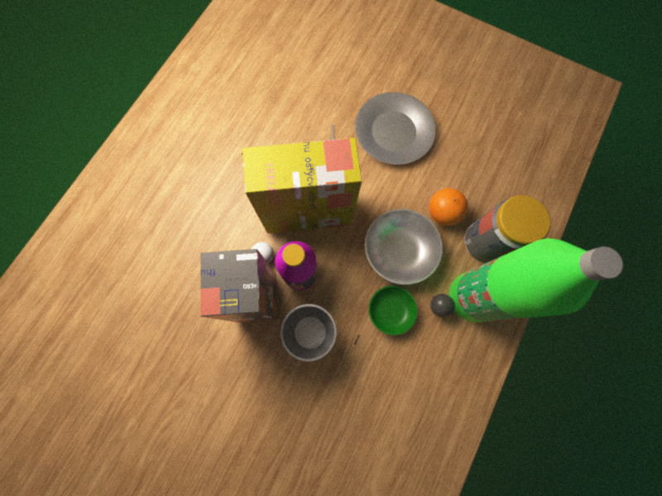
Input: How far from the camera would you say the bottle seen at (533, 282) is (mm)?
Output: 402 mm
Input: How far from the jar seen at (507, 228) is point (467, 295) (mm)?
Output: 115 mm
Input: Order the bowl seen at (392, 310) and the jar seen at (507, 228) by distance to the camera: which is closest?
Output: the jar
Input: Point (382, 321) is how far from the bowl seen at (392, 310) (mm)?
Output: 26 mm
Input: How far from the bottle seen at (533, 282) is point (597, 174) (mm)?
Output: 1588 mm
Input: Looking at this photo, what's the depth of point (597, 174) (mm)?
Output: 1618 mm
